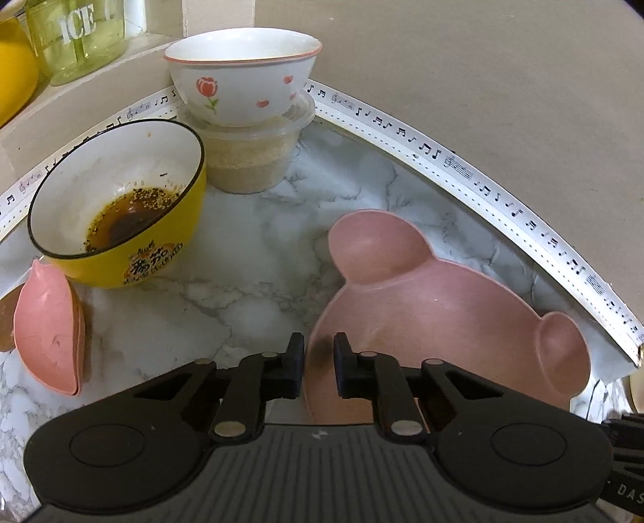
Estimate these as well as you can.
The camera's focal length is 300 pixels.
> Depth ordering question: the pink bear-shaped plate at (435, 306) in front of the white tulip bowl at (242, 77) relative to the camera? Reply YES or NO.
NO
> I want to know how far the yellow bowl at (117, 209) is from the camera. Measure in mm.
about 206 mm
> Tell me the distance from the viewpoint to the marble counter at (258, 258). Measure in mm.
about 221 mm
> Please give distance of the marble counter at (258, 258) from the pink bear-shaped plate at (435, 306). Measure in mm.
about 133 mm
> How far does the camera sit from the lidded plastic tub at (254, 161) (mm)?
about 222 mm
